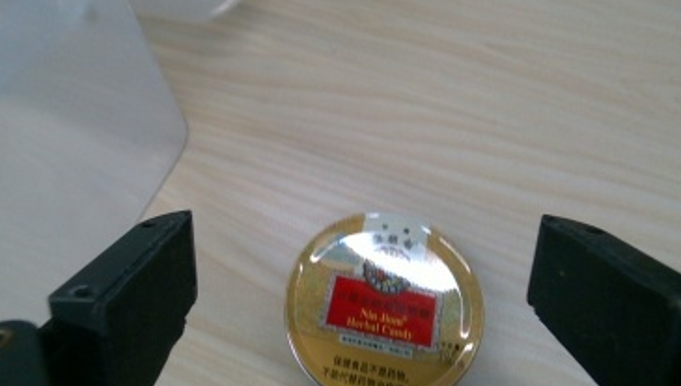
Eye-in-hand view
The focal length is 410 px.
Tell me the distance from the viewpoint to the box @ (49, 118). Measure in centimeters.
approximately 21.4 centimeters
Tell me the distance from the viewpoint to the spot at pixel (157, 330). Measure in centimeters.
approximately 7.2 centimeters
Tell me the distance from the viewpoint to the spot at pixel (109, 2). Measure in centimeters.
approximately 26.2 centimeters
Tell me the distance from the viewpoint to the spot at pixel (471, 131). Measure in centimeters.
approximately 20.8 centimeters
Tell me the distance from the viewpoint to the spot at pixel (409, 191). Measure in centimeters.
approximately 19.1 centimeters
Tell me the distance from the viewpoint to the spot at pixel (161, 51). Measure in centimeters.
approximately 23.9 centimeters
